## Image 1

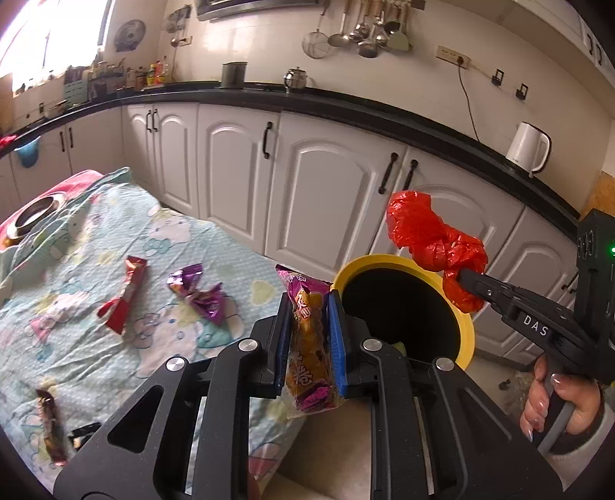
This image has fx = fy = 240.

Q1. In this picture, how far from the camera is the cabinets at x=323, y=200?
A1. 75.1 cm

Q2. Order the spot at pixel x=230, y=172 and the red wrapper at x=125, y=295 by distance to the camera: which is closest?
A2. The red wrapper at x=125, y=295

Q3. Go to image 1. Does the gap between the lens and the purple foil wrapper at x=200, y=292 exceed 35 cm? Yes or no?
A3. No

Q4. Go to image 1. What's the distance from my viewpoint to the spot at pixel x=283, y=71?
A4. 106.4 cm

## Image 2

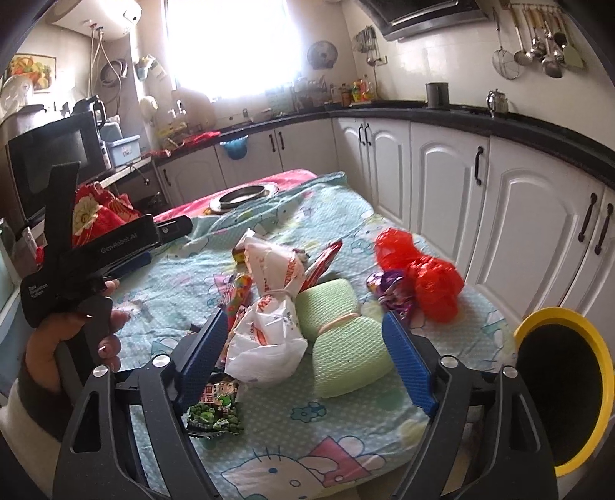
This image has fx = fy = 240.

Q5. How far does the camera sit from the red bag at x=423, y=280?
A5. 21.8 cm

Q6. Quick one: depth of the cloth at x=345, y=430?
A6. 14.8 cm

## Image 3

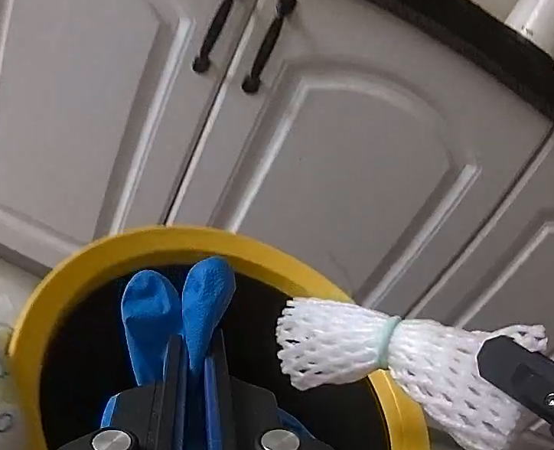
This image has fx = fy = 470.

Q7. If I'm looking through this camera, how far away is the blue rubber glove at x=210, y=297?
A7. 11.4 cm

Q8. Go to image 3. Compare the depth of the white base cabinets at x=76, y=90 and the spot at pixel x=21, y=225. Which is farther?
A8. The spot at pixel x=21, y=225

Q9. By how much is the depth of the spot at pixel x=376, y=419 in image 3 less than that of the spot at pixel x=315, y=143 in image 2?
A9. 121.4 cm

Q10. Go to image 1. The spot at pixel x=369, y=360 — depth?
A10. 7.3 cm

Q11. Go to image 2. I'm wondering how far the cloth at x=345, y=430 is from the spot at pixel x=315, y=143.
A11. 166.1 cm

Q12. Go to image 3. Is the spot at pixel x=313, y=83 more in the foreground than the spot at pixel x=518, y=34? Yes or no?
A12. Yes

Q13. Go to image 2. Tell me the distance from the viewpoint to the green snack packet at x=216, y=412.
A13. 16.6 cm

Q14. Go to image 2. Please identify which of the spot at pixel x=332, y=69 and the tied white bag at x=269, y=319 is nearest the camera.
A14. The tied white bag at x=269, y=319

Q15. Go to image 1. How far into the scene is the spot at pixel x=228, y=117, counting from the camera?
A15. 73.3 cm

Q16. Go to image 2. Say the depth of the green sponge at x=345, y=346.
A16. 18.8 cm

